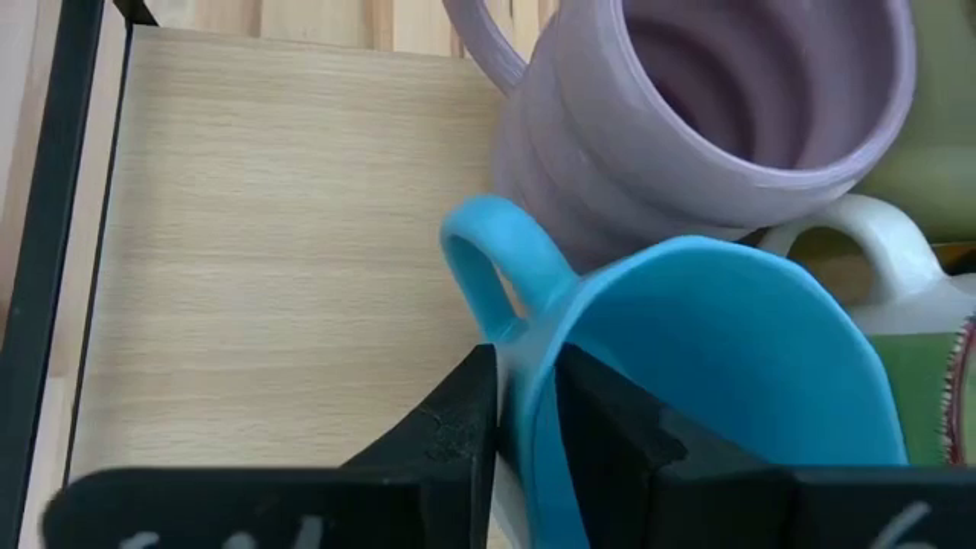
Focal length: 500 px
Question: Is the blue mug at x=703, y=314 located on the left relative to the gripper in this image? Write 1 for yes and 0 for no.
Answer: 0

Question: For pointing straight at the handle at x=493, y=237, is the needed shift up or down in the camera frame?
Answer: From the wrist cam's viewpoint, getting the tool on the handle at x=493, y=237 means going up.

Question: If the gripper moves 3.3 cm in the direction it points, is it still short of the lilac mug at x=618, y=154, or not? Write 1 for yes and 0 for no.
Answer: 0

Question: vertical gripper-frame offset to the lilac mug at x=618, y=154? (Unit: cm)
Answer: In the gripper frame, the vertical correction needed to align with the lilac mug at x=618, y=154 is 4.2 cm up.

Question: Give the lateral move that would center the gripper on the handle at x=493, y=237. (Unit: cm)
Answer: With respect to the gripper tips, the lateral displacement of the handle at x=493, y=237 is 0.8 cm to the left.

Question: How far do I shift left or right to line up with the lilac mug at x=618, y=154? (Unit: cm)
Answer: The lateral shift required before the jaws line up with the lilac mug at x=618, y=154 is 2.0 cm to the right.

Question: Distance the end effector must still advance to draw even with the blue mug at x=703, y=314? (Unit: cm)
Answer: Along the gripper's pointing direction, the blue mug at x=703, y=314 lies ahead of the fingertips by 2.0 cm.

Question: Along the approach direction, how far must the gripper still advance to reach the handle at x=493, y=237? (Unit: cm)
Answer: The gripper's remaining advance to be level with the handle at x=493, y=237 is 1.4 cm.

